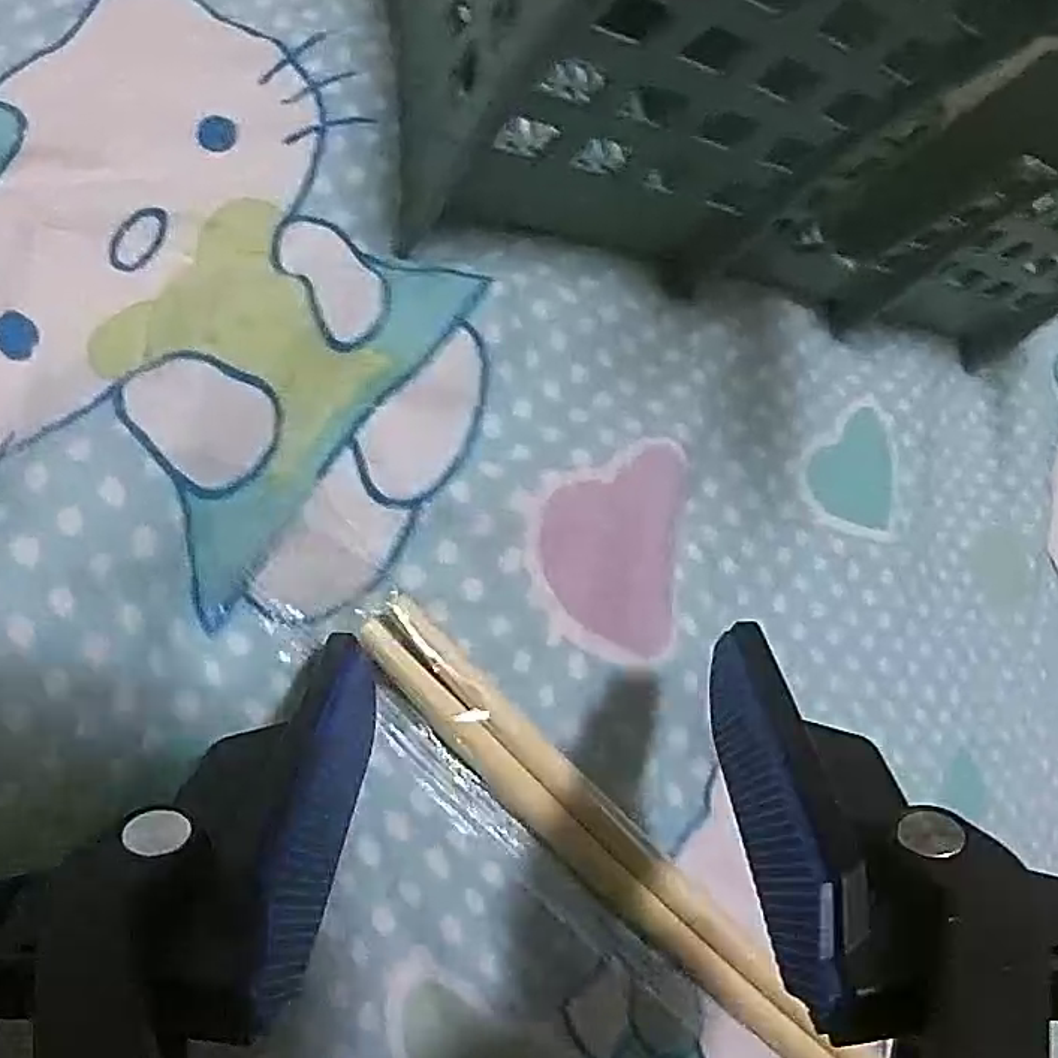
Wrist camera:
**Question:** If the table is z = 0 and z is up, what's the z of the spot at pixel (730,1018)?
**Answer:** 0.0 centimetres.

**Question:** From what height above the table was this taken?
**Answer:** 11.6 centimetres.

